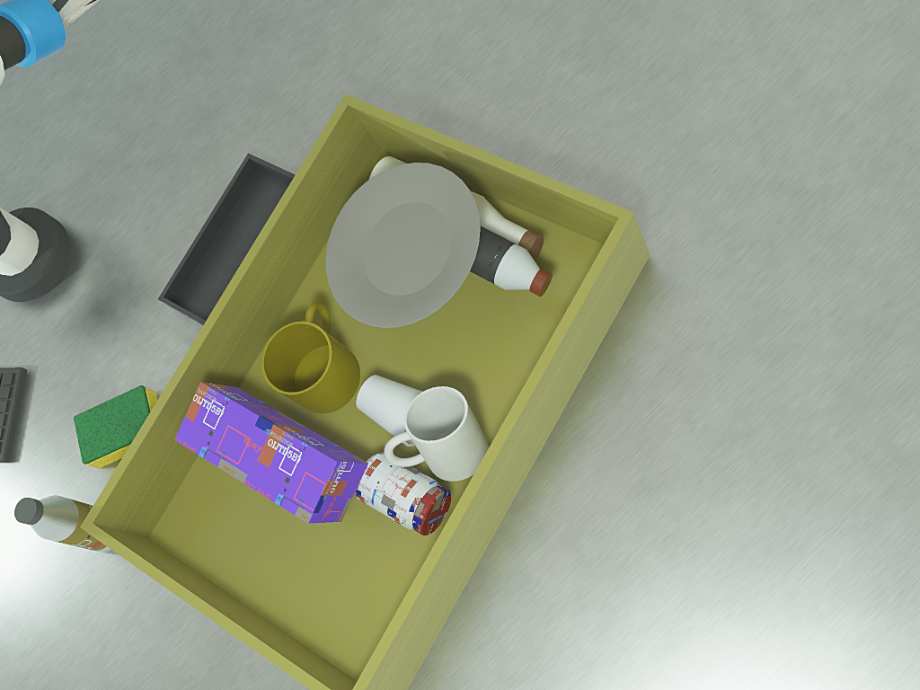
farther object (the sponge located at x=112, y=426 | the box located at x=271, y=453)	the sponge
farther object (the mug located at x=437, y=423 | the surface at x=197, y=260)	the surface at x=197, y=260
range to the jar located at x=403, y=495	1.2 meters
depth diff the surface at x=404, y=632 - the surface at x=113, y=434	-0.3 meters
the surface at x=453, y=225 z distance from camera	1.3 meters
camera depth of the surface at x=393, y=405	1.3 meters
